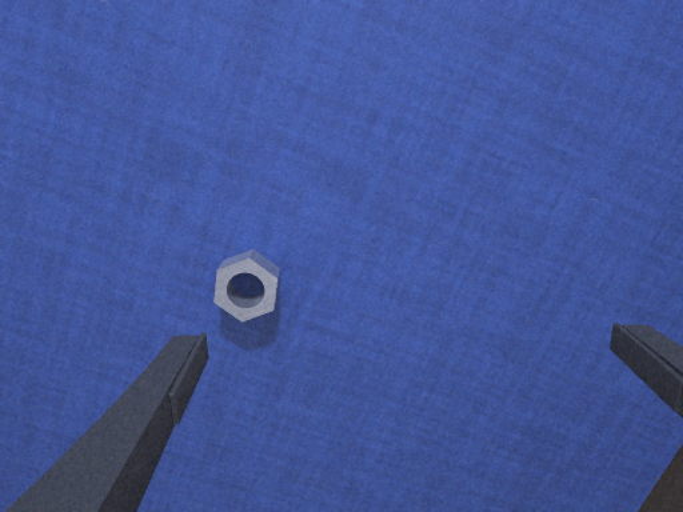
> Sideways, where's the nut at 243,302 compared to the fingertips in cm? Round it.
Left: 6 centimetres
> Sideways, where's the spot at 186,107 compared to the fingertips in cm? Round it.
Left: 8 centimetres
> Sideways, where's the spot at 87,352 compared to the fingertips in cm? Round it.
Left: 13 centimetres
